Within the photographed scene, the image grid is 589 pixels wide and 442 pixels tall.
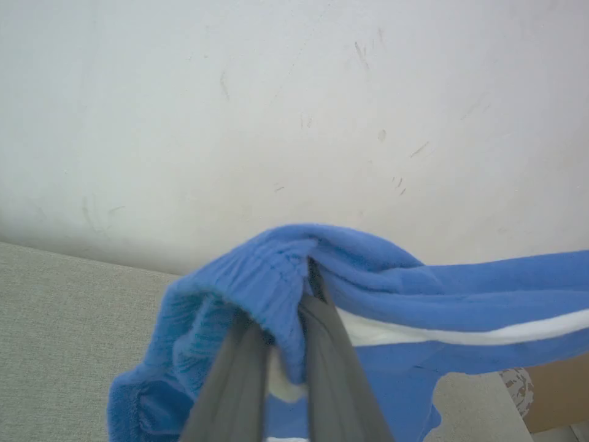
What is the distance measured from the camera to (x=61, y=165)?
0.38 metres

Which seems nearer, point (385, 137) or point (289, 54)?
point (289, 54)

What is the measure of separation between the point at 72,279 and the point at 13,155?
187 millimetres

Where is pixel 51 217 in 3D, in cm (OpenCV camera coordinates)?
(-36.3, -0.5, 44.3)

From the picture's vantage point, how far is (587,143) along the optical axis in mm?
406

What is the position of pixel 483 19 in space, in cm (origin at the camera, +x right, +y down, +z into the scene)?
(19.1, -20.4, 28.9)

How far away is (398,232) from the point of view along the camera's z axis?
1.676 ft

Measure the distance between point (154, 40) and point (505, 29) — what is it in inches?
14.05

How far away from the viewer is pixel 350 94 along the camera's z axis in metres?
0.33

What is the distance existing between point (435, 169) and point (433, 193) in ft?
0.15

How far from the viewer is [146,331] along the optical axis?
0.33m

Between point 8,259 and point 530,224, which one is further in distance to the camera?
point 530,224

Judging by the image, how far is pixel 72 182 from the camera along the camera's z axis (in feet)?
1.32

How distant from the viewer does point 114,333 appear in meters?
0.31

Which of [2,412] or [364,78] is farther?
[364,78]

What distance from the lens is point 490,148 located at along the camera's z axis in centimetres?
39.7

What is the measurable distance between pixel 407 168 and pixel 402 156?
0.02 m

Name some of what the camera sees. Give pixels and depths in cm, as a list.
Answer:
- white scuffed wall (274, 93): 32.8 cm
